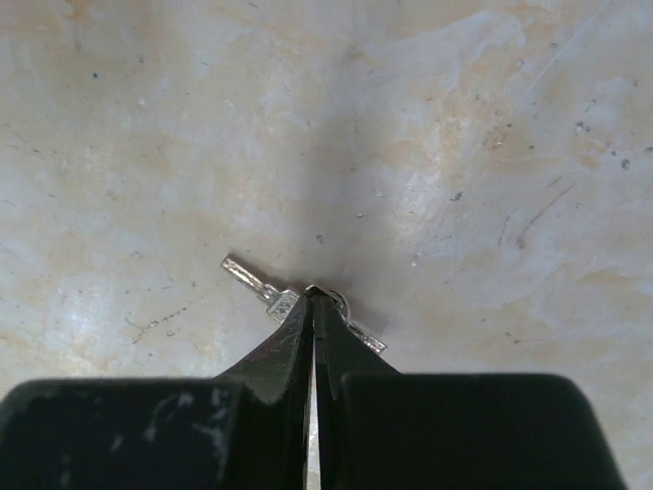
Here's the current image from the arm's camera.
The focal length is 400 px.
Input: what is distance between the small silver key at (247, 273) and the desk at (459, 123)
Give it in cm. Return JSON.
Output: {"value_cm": 9.3}
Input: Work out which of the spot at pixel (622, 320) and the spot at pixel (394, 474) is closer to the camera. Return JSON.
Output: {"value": "spot at pixel (394, 474)"}
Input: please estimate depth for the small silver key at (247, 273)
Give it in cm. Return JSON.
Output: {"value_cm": 15.5}
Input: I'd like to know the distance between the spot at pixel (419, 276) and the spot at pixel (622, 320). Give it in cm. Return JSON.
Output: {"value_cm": 8.4}
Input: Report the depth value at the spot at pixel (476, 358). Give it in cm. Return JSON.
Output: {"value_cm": 16.7}
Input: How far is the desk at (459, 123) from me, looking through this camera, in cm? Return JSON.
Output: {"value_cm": 12.8}
